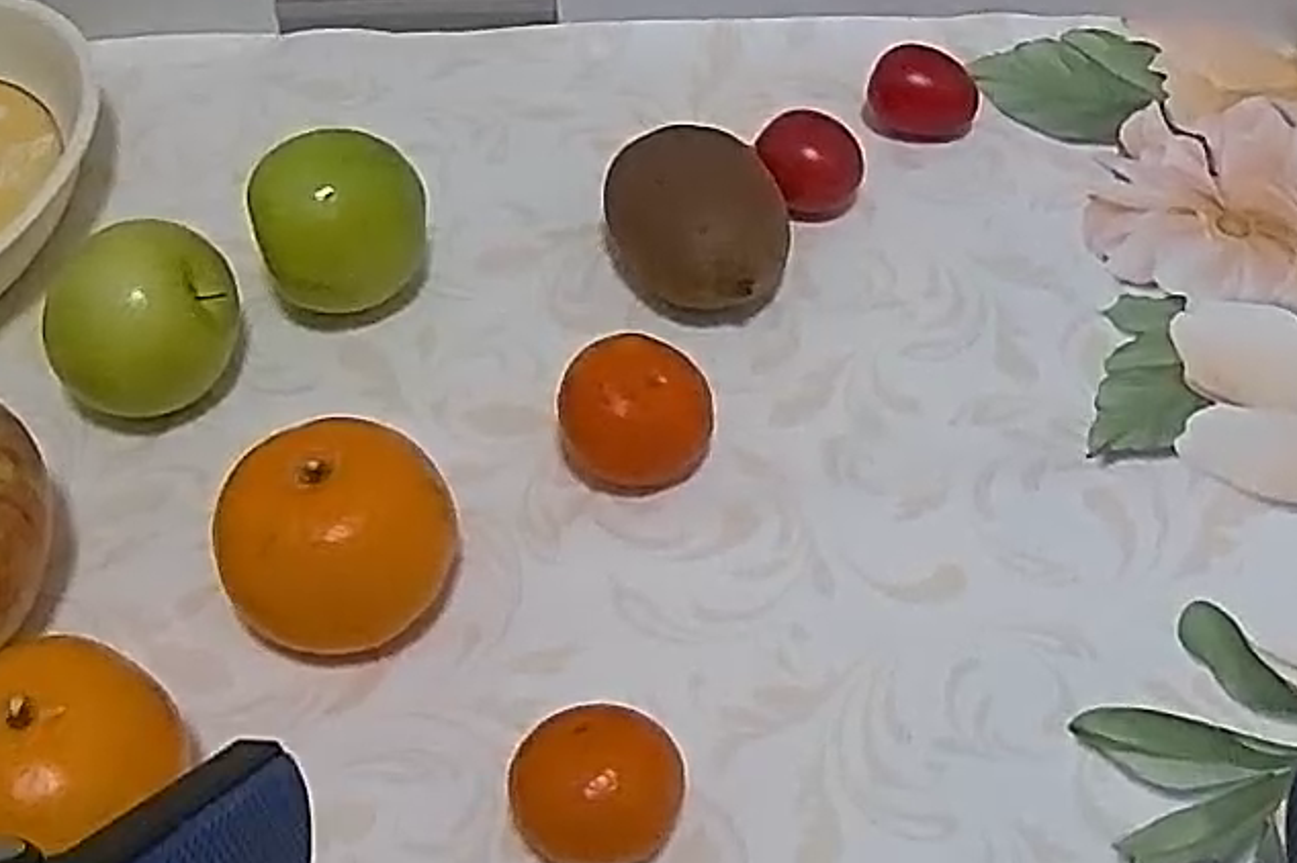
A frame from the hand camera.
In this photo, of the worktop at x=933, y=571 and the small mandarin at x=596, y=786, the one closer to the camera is the small mandarin.
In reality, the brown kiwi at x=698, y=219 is 5.3 centimeters wide.
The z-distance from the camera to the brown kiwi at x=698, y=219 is 42.0 centimeters.
